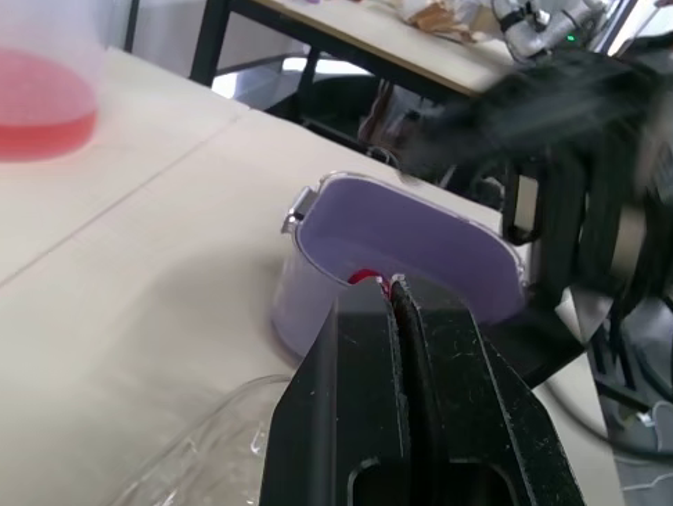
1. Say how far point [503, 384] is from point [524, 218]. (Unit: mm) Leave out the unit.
114
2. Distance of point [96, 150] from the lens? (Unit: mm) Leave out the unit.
454
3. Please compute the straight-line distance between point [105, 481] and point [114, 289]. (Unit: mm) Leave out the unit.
132
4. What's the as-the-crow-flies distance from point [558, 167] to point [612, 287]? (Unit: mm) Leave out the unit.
39
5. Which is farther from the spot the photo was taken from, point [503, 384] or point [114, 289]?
point [114, 289]
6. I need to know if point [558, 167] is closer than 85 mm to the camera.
No.
